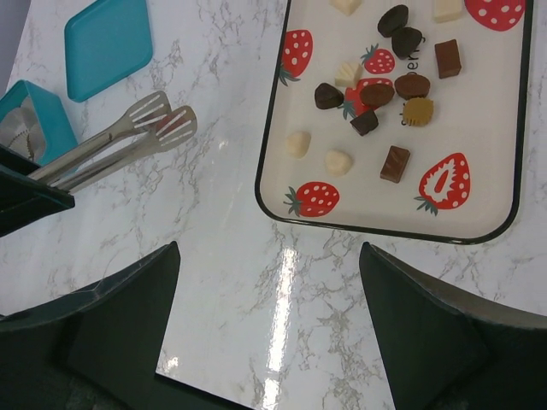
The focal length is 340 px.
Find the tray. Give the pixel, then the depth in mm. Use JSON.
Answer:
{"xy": [479, 111], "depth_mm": 336}

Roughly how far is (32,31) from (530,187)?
0.902 m

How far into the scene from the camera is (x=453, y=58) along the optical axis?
341 mm

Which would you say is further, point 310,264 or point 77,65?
point 77,65

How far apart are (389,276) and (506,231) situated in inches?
10.60

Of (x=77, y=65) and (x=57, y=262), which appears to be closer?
(x=57, y=262)

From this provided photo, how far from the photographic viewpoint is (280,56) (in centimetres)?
42.6

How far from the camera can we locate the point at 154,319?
0.384 ft

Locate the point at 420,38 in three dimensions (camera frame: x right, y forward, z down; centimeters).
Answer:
(16.0, 35.6, -18.0)

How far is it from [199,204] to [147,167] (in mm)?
115

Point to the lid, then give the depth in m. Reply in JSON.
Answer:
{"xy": [108, 38], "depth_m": 0.587}

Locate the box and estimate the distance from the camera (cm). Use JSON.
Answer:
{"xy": [26, 120], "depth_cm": 59.0}

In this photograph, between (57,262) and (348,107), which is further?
(57,262)

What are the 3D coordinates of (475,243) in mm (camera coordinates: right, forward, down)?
(186, 303, 35)

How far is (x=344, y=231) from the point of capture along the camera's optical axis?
0.368 meters

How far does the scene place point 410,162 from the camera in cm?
35.2

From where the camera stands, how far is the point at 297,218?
1.240 ft

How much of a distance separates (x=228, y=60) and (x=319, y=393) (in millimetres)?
439

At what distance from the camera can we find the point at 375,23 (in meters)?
0.397

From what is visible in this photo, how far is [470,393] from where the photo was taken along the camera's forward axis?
0.069 m
